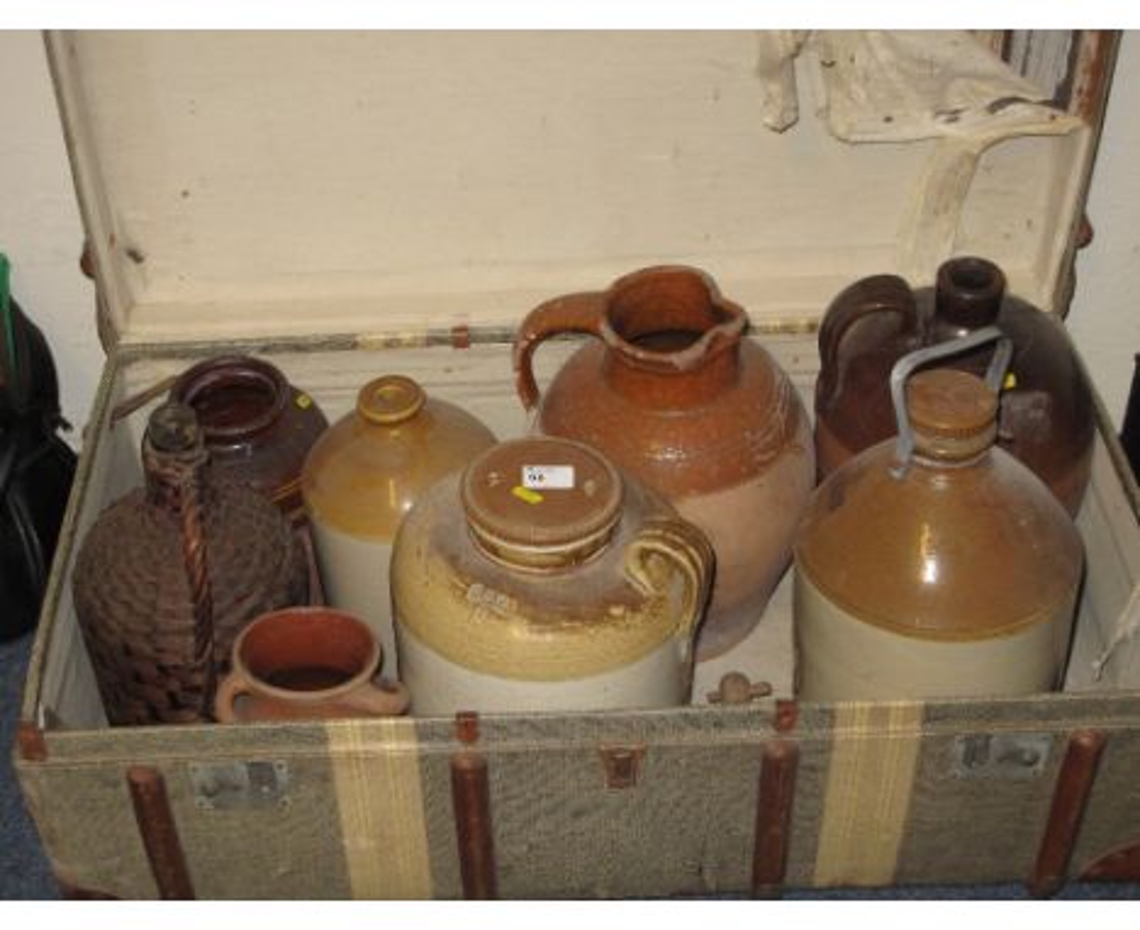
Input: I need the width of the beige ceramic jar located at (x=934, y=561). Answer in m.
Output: I'd say 0.23 m.
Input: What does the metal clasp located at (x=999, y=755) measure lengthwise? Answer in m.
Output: 0.08 m.
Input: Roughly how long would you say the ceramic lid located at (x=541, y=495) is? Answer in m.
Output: It's about 0.13 m long.
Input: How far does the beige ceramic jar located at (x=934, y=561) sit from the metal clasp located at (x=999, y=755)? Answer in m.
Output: It comes to 0.16 m.
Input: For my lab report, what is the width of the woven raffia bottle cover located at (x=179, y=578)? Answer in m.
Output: I'd estimate 0.19 m.
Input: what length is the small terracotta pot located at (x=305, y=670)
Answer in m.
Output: It's 0.15 m long.
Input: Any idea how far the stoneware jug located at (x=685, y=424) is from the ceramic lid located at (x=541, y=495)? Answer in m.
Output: I get 0.19 m.
